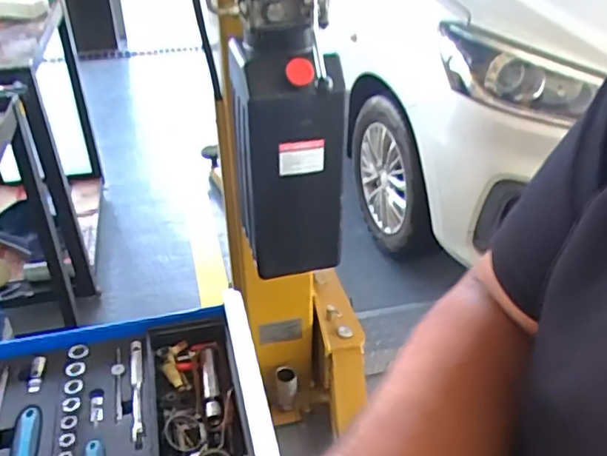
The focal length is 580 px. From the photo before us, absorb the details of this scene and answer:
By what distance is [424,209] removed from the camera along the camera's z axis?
2.120 metres

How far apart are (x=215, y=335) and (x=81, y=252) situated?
61.27 inches

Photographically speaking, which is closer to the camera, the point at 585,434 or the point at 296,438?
the point at 585,434

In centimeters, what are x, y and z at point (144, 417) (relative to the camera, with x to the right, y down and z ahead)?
(-16.1, 19.3, 59.2)

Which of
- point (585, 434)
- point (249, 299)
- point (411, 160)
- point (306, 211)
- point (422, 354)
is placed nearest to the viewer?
point (585, 434)

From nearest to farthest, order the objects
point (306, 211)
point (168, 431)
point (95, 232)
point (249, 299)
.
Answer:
point (168, 431) < point (306, 211) < point (249, 299) < point (95, 232)

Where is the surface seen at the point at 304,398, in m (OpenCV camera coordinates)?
(0.003, 0.482, 1.648)

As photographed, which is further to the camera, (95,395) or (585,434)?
(95,395)

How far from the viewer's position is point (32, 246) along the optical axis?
86.34 inches

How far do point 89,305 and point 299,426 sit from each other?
2.899ft

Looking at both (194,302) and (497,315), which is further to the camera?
(194,302)

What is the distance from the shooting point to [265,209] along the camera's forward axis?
3.522 ft

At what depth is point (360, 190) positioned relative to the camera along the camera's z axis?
2588 mm

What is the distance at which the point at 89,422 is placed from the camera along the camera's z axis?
0.595 m

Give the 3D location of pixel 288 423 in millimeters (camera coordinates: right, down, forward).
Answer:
(-42, 545, 1630)

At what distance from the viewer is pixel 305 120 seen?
97.5 cm

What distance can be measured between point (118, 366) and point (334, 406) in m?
1.039

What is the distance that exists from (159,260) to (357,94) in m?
1.053

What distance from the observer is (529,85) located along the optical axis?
6.048 ft

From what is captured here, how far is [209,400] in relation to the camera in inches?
24.78

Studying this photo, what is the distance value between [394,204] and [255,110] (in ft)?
4.537

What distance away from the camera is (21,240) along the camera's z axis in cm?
225.8

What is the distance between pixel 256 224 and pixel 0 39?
1.482 meters
